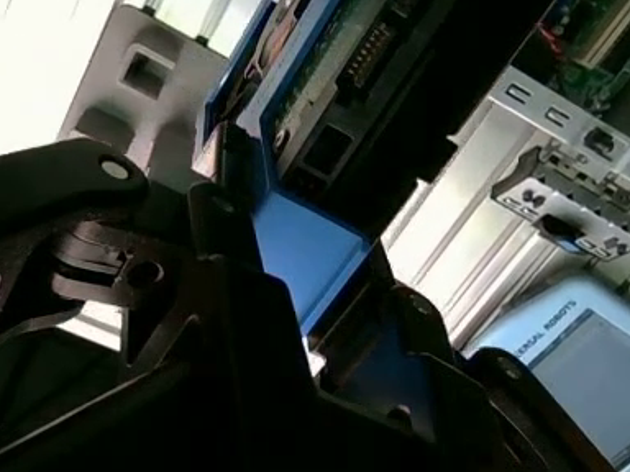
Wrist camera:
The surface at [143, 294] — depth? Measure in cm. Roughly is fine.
About 11 cm.
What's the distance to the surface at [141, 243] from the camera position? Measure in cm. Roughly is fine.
About 10 cm.
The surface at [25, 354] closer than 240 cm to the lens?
Yes.
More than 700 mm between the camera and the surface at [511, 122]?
No.
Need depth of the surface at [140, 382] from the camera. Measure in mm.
About 79 mm.
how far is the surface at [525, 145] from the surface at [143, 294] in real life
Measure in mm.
About 438 mm.
